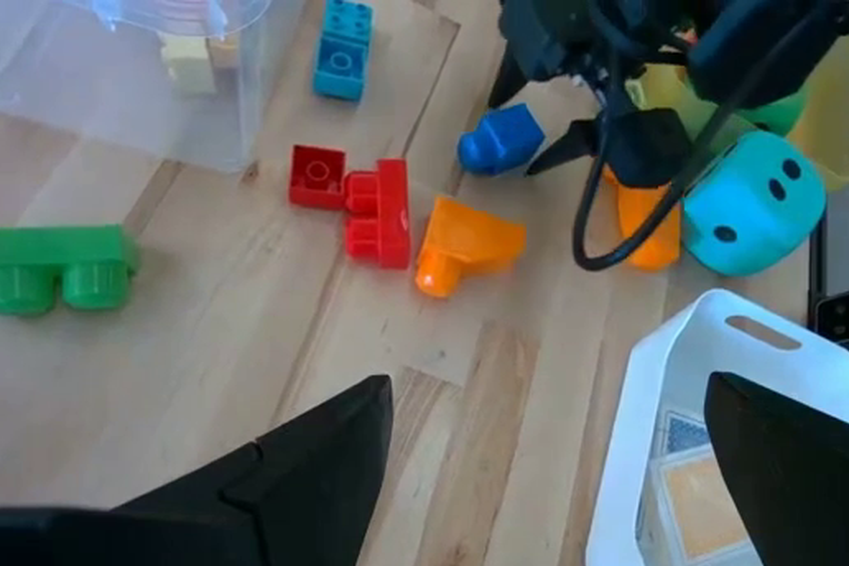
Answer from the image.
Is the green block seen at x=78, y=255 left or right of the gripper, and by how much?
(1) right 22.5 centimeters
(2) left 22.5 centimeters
2
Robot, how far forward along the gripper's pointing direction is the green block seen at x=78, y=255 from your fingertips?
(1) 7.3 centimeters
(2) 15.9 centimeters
2
